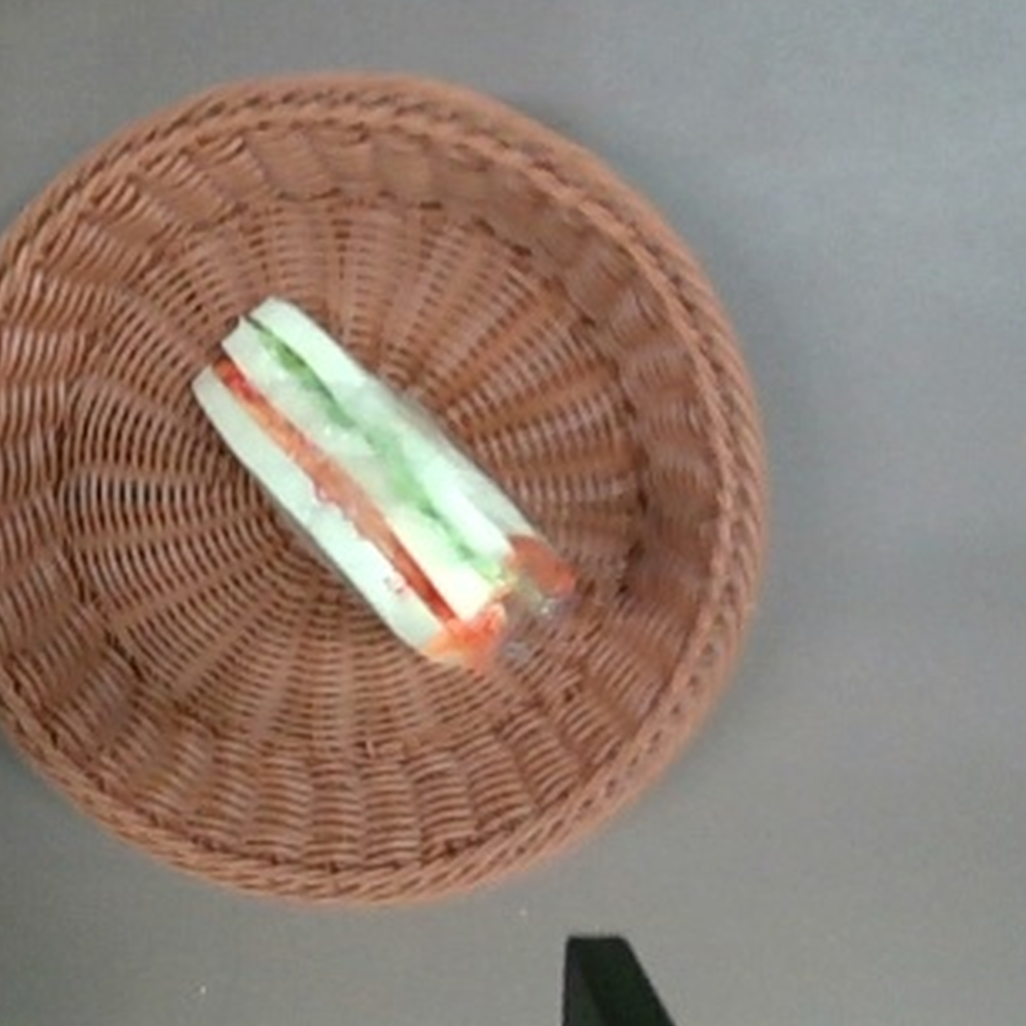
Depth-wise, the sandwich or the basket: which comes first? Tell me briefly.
Of the sandwich and the basket, the lower depth value goes to the sandwich.
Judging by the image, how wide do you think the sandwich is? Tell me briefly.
For the sandwich, the width is 5.3 centimeters.
